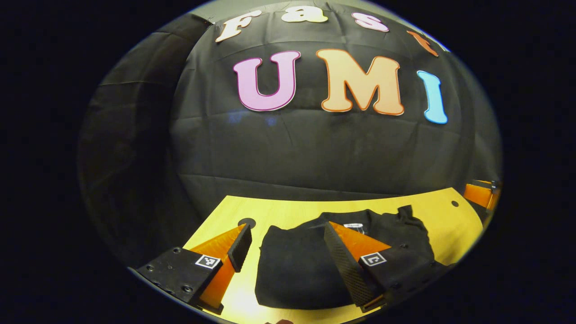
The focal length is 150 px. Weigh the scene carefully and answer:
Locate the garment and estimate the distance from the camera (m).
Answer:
[297,265], 0.199 m

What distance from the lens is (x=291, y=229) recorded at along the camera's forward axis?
333 mm

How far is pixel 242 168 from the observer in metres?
0.628

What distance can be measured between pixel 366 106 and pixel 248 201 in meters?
0.573

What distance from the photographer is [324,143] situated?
20.60 inches

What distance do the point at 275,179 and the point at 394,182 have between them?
0.530m

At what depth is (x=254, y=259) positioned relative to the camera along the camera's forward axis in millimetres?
235

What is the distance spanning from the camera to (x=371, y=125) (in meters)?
0.451

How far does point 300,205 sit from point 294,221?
3.14 inches

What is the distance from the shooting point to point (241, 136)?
58.7 centimetres

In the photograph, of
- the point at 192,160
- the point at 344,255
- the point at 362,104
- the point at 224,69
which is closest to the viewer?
the point at 344,255

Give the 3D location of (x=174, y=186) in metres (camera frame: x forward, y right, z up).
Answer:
(0.621, -0.655, -0.149)

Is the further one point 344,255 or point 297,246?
point 297,246

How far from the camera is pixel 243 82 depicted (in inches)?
20.07

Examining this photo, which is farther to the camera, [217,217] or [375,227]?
[217,217]

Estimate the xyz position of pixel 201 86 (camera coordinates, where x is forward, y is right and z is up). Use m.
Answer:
(0.533, -0.448, 0.453)

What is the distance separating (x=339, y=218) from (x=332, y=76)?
0.542m

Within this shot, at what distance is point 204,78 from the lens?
516 millimetres

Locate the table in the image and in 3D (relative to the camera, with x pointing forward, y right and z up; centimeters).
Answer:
(279, 211), at (41.1, -2.5, -16.4)
